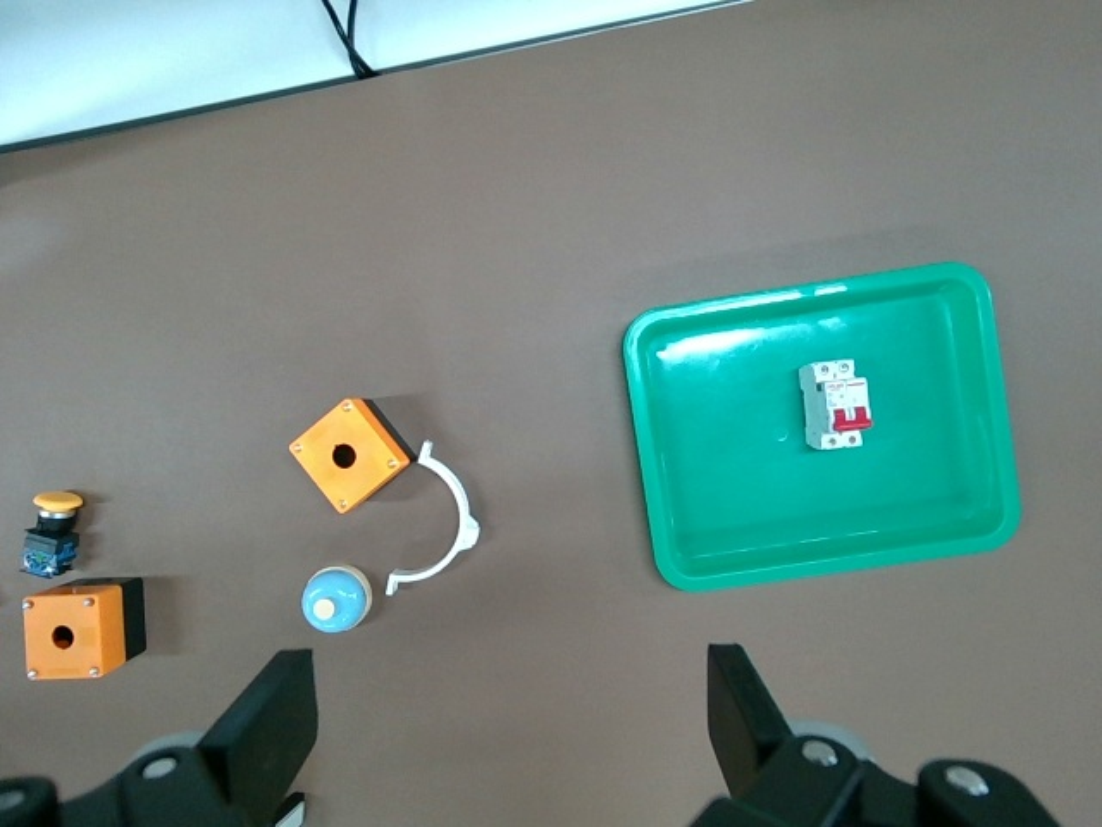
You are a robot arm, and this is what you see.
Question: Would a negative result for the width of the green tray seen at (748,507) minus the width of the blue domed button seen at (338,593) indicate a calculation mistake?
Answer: yes

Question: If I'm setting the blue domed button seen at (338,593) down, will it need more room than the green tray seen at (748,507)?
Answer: no

